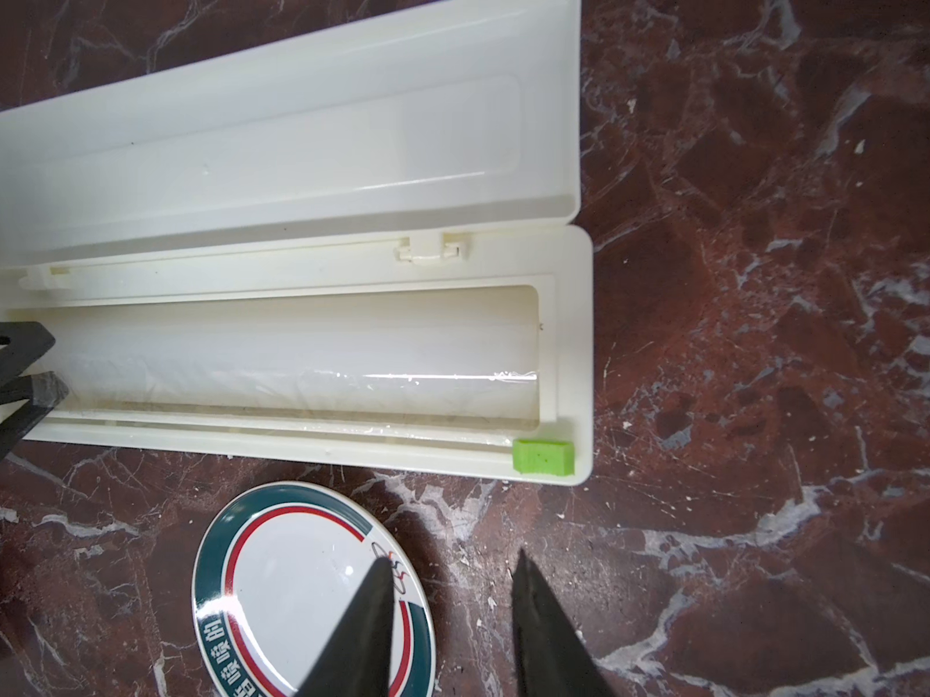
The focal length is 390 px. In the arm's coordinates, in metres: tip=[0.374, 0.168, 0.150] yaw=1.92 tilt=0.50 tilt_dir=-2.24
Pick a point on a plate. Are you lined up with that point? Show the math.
Plate: at (303, 590)
Spot straight below the gripper: (497, 479)
Error right in the image ~ -0.145 m
Error up in the image ~ -0.113 m
Image right, in the arm's axes = (cos(yaw), sin(yaw)) = (cos(1.92), sin(1.92)) = (-0.342, 0.940)
Image up, in the arm's axes = (-sin(yaw), cos(yaw)) = (-0.940, -0.342)
Move = error right * image right + error up * image up = -0.145 * (-0.342, 0.940) + (-0.113) * (-0.940, -0.342) = (0.156, -0.098) m
Target = tip + move = (0.374, 0.168) + (0.156, -0.098) = (0.530, 0.070) m
Distance to move = sqrt(0.156**2 + (-0.098)**2) = 0.184 m
Lined up (within 0.02 m)? 0.184 >= 0.02, so no
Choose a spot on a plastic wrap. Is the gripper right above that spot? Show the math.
Plastic wrap: at (297, 375)
Spot straight below the gripper: (497, 479)
Error right in the image ~ -0.098 m
Error up in the image ~ 0.036 m
Image right, in the arm's axes = (cos(yaw), sin(yaw)) = (cos(1.92), sin(1.92)) = (-0.342, 0.940)
Image up, in the arm's axes = (-sin(yaw), cos(yaw)) = (-0.940, -0.342)
Move = error right * image right + error up * image up = -0.098 * (-0.342, 0.940) + 0.036 * (-0.940, -0.342) = (0.000, -0.104) m
Target = tip + move = (0.374, 0.168) + (0.000, -0.104) = (0.374, 0.064) m
Distance to move = sqrt(0.000**2 + (-0.104)**2) = 0.104 m
Lined up (within 0.02 m)? 0.104 >= 0.02, so no
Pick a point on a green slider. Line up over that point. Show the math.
Green slider: at (544, 457)
Spot straight below the gripper: (497, 479)
Error right in the image ~ 0.019 m
Error up in the image ~ 0.013 m
Image right, in the arm's axes = (cos(yaw), sin(yaw)) = (cos(1.92), sin(1.92)) = (-0.342, 0.940)
Image up, in the arm's axes = (-sin(yaw), cos(yaw)) = (-0.940, -0.342)
Move = error right * image right + error up * image up = 0.019 * (-0.342, 0.940) + 0.013 * (-0.940, -0.342) = (-0.019, 0.013) m
Target = tip + move = (0.374, 0.168) + (-0.019, 0.013) = (0.355, 0.181) m
Distance to move = sqrt((-0.019)**2 + 0.013**2) = 0.023 m
Already lined up (within 0.02 m)? 0.023 >= 0.02, so no
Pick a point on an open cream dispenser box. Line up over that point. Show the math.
Open cream dispenser box: at (268, 151)
Spot straight below the gripper: (497, 479)
Error right in the image ~ -0.104 m
Error up in the image ~ 0.130 m
Image right, in the arm's axes = (cos(yaw), sin(yaw)) = (cos(1.92), sin(1.92)) = (-0.342, 0.940)
Image up, in the arm's axes = (-sin(yaw), cos(yaw)) = (-0.940, -0.342)
Move = error right * image right + error up * image up = -0.104 * (-0.342, 0.940) + 0.130 * (-0.940, -0.342) = (-0.087, -0.142) m
Target = tip + move = (0.374, 0.168) + (-0.087, -0.142) = (0.287, 0.026) m
Distance to move = sqrt((-0.087)**2 + (-0.142)**2) = 0.167 m
Already lined up (within 0.02 m)? 0.167 >= 0.02, so no
